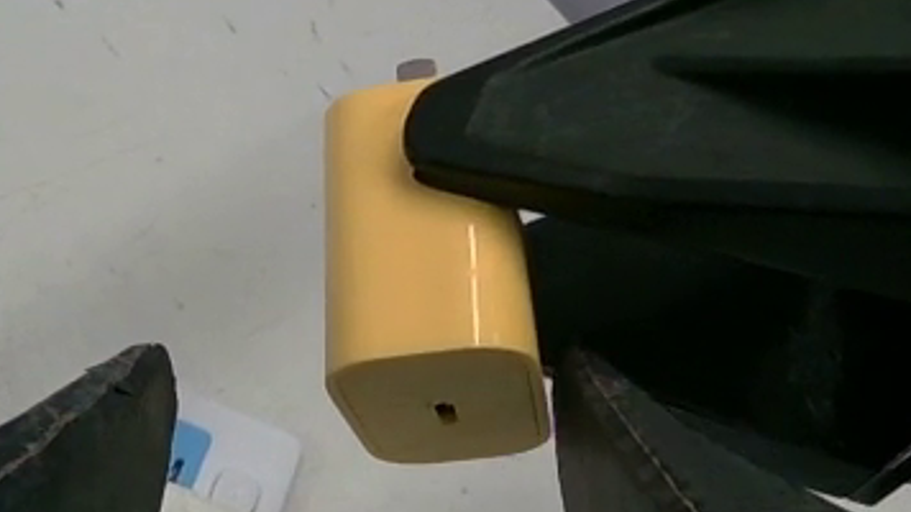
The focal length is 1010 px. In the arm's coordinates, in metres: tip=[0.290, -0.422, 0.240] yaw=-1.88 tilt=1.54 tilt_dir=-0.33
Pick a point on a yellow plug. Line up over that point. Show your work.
Yellow plug: pixel (428, 326)
Going straight down, the gripper lands at: (359, 371)
Offset right in the image ~ -0.002 m
Offset up in the image ~ -0.008 m, ignoring height (the point only appears above the landing spot because of the viewpoint)
Image right, in the arm's axes = (cos(yaw), sin(yaw)) = (cos(-1.88), sin(-1.88)) = (-0.304, -0.953)
Image up, in the arm's axes = (-sin(yaw), cos(yaw)) = (0.953, -0.304)
Move = offset right * image right + offset up * image up = -0.002 * (-0.304, -0.953) + (-0.008) * (0.953, -0.304) = (-0.007, 0.004) m
New position = tip + move = (0.290, -0.422) + (-0.007, 0.004) = (0.283, -0.418) m
Length of the move = sqrt((-0.007)**2 + 0.004**2) = 0.008 m
Lined up before moving (within 0.02 m)? 0.008 < 0.02, so yes
